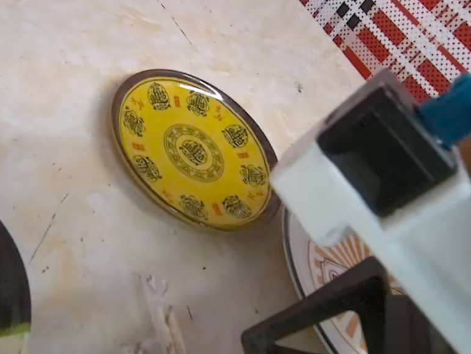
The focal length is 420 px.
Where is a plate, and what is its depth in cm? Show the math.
Position in the image: (196, 150)
Endpoints: (128, 79), (260, 221)
Size in pixels = √((260 − 128)² + (221 − 79)²) = 194 px
Physical size ≈ 14.4 cm
Depth = focal length × physical size ÷ size in pixels = 420 × 14.4 ÷ 194 = 31.2 cm
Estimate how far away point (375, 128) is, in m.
0.109
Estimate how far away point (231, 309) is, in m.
0.263
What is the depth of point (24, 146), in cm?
26.0
